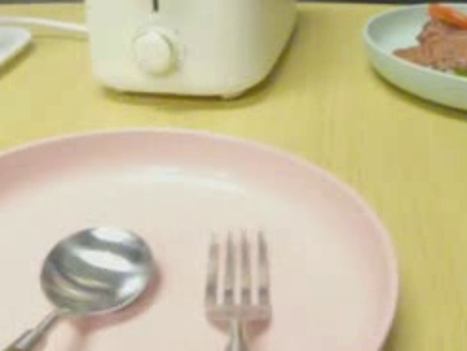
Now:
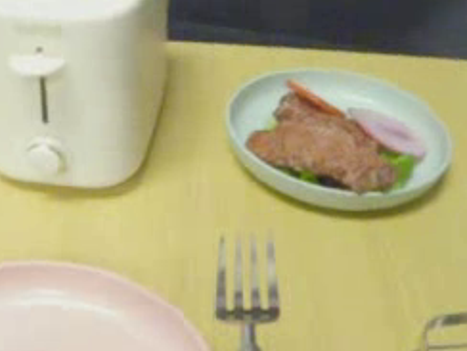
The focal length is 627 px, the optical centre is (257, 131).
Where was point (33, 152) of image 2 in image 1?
[141, 42]
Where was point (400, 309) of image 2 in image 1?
out of view
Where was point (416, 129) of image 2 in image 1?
out of view
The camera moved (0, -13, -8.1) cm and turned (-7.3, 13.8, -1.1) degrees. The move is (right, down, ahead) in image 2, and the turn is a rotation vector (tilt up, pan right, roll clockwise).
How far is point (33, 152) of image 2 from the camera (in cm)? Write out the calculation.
Match in image 1: (141, 42)
Lens distortion: too large to triangulate
Estimated depth ≈ 43.6 cm
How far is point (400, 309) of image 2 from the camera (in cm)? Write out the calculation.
Match in image 1: out of view, so can't triangulate
Estimated depth ≈ 40.4 cm
